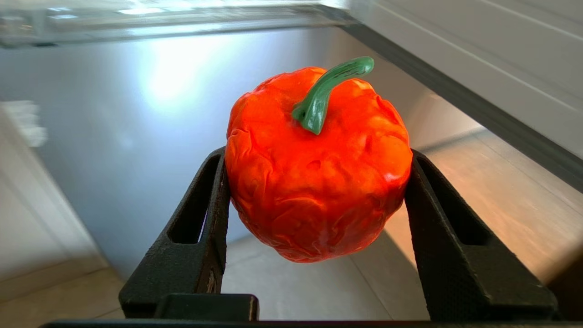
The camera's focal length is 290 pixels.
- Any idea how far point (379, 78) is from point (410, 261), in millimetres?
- About 676 millimetres, straight-line.
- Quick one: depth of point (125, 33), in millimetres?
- Around 463 millimetres.
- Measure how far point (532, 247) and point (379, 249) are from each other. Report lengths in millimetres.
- Looks like 664 millimetres.
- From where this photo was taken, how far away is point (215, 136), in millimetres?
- I'd estimate 695 millimetres.
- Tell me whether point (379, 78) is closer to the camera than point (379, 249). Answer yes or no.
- yes
